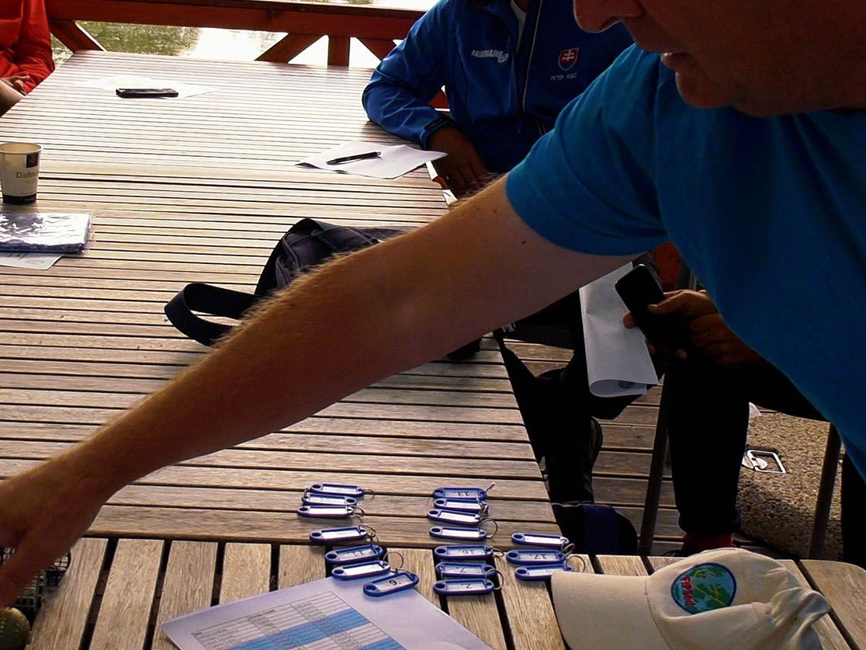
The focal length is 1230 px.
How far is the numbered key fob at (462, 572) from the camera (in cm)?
126.6
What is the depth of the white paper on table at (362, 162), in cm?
334.6
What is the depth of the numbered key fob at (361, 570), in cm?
125.8
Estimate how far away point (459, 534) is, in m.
1.360
